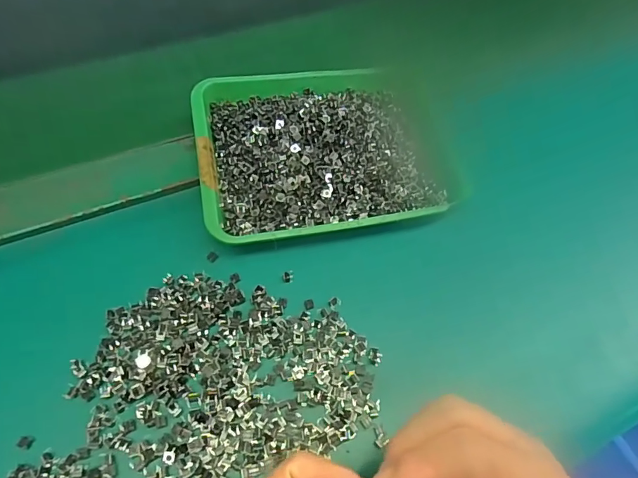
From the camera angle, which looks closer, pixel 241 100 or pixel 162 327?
pixel 162 327

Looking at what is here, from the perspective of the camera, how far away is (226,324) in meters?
0.307

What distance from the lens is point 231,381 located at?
286 mm

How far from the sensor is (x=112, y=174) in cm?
36.9

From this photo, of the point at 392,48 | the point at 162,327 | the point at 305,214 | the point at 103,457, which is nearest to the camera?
the point at 103,457

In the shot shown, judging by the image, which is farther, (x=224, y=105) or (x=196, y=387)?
(x=224, y=105)

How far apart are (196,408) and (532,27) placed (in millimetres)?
1539

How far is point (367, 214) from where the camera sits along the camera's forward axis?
357 millimetres

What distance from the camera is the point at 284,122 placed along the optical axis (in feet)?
1.265

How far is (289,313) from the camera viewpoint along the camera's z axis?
0.315 metres

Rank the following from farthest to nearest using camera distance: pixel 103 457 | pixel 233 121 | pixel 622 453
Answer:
pixel 622 453 > pixel 233 121 > pixel 103 457

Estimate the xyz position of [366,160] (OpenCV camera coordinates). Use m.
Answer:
(0.040, -0.066, 0.376)

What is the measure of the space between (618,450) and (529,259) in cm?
62.4

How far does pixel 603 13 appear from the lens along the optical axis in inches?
47.29

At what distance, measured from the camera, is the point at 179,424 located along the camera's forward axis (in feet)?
0.887

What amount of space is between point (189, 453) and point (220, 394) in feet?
0.120

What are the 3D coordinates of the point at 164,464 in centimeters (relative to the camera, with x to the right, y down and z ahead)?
(-8.9, 13.0, 25.7)

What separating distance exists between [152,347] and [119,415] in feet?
0.145

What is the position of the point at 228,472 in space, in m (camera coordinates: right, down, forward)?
(-0.052, 0.135, 0.258)

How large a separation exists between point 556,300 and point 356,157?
200 millimetres

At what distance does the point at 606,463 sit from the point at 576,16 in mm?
1194

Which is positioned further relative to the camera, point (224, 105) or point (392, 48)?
point (392, 48)

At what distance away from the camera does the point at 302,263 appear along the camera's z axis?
34.8 cm
